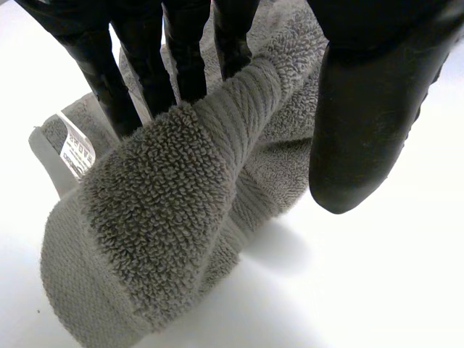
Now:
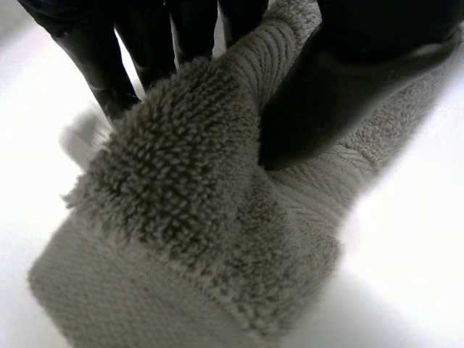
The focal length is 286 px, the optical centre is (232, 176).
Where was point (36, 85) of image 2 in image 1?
out of view
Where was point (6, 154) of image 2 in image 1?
out of view
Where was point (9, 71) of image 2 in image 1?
out of view
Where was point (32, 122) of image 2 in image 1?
out of view
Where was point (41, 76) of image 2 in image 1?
out of view
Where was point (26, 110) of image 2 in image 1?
out of view
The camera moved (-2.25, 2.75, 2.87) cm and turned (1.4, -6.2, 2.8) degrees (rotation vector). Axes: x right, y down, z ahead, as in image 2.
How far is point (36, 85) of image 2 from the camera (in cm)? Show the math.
Same point in image 1: out of view, so can't triangulate
Depth by eye ≈ 36.7 cm
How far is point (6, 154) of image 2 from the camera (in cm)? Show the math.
Same point in image 1: out of view, so can't triangulate
Depth by eye ≈ 29.5 cm
